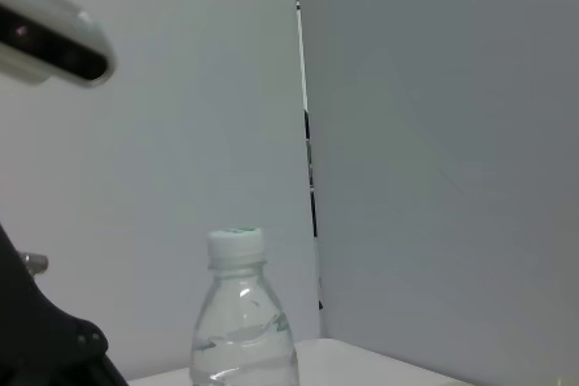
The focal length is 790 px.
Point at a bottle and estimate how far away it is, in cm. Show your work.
Pixel: (244, 368)
Edge pixels: (197, 321), (286, 321)
Apparent size = 286 - 197 = 89 px
Actual size: about 5.0 cm
Distance from the camera = focal length * actual size / apparent size = 790 * 5.0 / 89 = 44.4 cm
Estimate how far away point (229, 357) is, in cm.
42.9
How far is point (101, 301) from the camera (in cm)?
80.5
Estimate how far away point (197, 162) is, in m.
0.865
